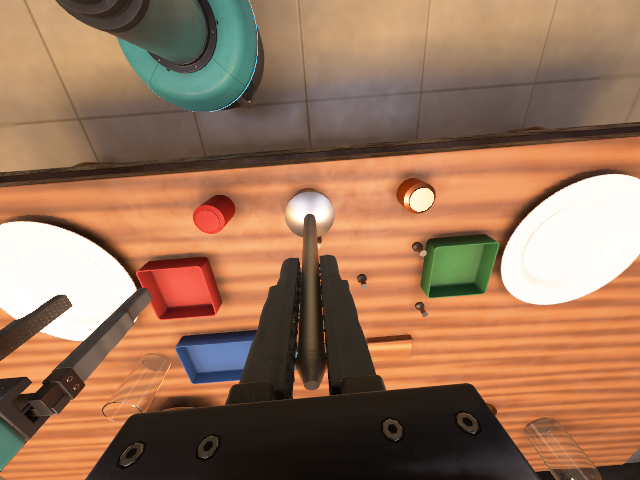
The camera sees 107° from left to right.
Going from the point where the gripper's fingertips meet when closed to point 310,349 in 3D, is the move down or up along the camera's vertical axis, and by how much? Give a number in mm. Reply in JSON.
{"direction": "down", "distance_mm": 26}

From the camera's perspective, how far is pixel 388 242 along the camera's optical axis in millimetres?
429

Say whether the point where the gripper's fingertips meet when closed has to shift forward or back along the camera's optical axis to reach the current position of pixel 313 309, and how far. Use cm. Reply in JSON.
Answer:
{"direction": "back", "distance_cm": 4.8}

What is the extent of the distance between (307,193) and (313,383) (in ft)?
0.580

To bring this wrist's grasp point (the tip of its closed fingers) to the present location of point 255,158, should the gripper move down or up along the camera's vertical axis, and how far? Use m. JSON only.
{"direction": "up", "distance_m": 0.158}

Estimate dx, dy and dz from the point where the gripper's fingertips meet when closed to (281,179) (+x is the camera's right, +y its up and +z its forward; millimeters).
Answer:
(-53, 114, 207)

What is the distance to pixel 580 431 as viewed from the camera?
74.3 cm

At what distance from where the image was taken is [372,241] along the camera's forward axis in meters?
0.427

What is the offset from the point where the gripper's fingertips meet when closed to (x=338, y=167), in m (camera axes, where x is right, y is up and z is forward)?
(0.035, 0.131, 0.202)

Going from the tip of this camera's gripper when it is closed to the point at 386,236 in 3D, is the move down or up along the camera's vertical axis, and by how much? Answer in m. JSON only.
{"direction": "up", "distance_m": 0.025}

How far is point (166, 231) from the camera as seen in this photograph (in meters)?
0.404

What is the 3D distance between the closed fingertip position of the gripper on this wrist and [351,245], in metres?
0.270

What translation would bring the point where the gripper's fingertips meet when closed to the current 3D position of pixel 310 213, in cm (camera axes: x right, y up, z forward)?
(-0.3, 4.5, 7.1)

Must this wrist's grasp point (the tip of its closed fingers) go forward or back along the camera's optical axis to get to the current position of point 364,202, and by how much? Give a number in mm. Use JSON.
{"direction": "forward", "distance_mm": 228}

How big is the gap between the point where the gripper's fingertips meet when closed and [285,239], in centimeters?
25.8

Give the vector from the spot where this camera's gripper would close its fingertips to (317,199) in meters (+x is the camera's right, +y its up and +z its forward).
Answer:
(0.004, 0.059, 0.070)

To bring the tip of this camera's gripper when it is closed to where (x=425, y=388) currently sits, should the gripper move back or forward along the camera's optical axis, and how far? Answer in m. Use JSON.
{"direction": "back", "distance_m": 0.111}

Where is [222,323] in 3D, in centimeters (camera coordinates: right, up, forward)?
(-20.3, -17.4, 49.8)
